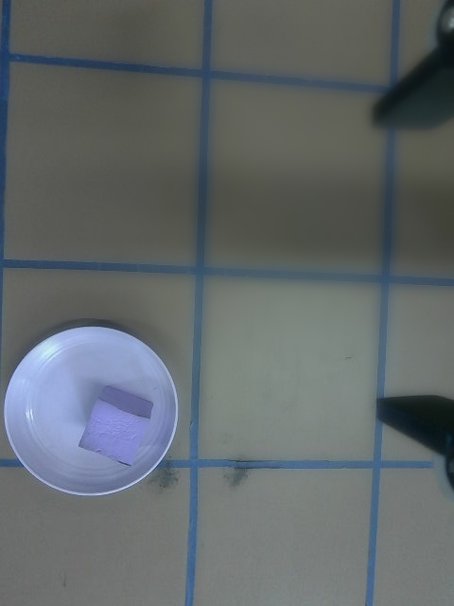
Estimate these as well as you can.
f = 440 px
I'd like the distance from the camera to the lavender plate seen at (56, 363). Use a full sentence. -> Measured from the camera, the lavender plate seen at (56, 363) is 53 centimetres away.
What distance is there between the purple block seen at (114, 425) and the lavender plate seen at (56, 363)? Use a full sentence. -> The lavender plate seen at (56, 363) lies at a distance from the purple block seen at (114, 425) of about 11 centimetres.
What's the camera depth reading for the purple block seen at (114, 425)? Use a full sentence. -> As far as I can tell, the purple block seen at (114, 425) is 48 centimetres from the camera.
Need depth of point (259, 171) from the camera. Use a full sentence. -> The scene depth at point (259, 171) is 54 centimetres.
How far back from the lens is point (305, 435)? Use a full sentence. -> The distance from the camera to point (305, 435) comes out to 56 centimetres.
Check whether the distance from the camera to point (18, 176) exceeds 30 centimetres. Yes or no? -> Yes.
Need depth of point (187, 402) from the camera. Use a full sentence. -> The distance from the camera to point (187, 402) is 54 centimetres.
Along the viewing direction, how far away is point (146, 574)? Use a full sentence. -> Relative to the camera, point (146, 574) sits at a depth of 55 centimetres.
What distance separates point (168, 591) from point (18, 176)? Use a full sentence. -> The distance from point (168, 591) to point (18, 176) is 54 centimetres.
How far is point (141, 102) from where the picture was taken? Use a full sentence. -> The estimated depth of point (141, 102) from the camera is 53 centimetres.
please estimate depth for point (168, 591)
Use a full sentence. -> Relative to the camera, point (168, 591) sits at a depth of 55 centimetres.
